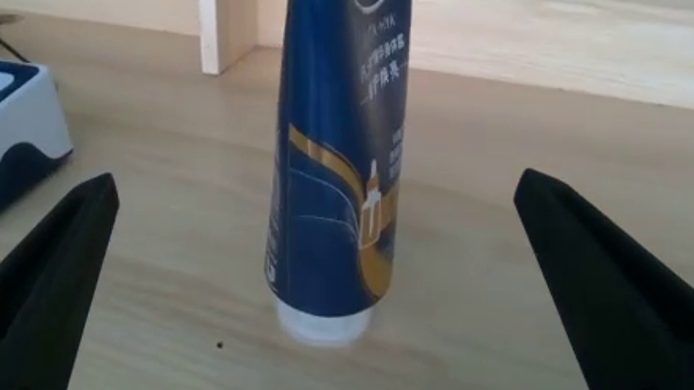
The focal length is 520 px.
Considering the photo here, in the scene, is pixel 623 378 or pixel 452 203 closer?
pixel 623 378

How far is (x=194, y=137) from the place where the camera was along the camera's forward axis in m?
0.396

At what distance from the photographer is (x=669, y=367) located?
3.07 inches

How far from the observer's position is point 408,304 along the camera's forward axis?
0.880ft

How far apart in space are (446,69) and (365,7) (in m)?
0.411

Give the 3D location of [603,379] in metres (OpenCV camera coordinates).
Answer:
(0.043, 0.032, 0.093)

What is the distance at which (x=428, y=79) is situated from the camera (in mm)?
519

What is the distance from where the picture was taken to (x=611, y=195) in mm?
377

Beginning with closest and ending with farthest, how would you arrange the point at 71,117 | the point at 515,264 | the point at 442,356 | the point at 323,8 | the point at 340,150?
the point at 323,8, the point at 340,150, the point at 442,356, the point at 515,264, the point at 71,117

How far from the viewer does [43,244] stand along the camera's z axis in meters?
0.087

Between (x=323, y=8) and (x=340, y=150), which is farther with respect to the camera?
(x=340, y=150)

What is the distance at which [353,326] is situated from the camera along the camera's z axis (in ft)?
0.750

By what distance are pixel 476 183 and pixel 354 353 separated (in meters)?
0.178

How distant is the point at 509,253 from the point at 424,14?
0.945 ft

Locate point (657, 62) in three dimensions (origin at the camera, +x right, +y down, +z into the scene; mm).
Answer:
(269, -116, 489)

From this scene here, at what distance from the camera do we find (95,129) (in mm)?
394

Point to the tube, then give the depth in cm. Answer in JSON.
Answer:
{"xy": [335, 131], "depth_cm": 16.0}

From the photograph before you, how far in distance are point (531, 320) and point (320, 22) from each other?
0.644 ft
